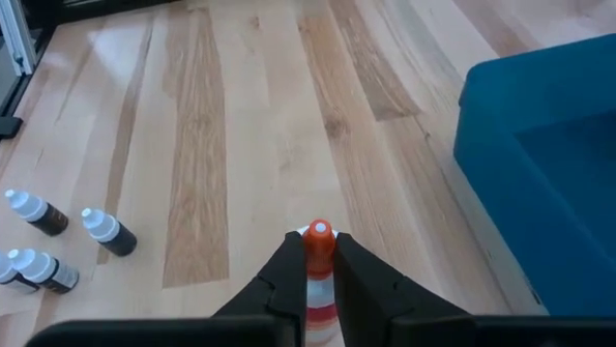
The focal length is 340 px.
**Question:** To close the gap between the small bottle at <32, 208> and the red-tipped bottle at <320, 293> by moving only the small bottle at <32, 208>, which way should the arm slide it in the image, right or left? Answer in JSON.
**Answer:** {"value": "right"}

**Question:** If every pixel's x is replaced by the image width minus x, which side of the small bottle at <32, 208> does the red-tipped bottle at <320, 293> land on, right or left? Answer in JSON.
**Answer:** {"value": "left"}

**Question:** Suppose the image is a map with north at the top. Is the red-tipped bottle at <320, 293> north of the small bottle at <32, 208>? Answer in JSON.
**Answer:** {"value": "no"}

**Question:** Cutting a taut straight cable from the camera to each object, which object, the red-tipped bottle at <320, 293> or the small bottle at <32, 208>, gets the shorter cable? Answer in JSON.
**Answer:** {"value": "the red-tipped bottle"}

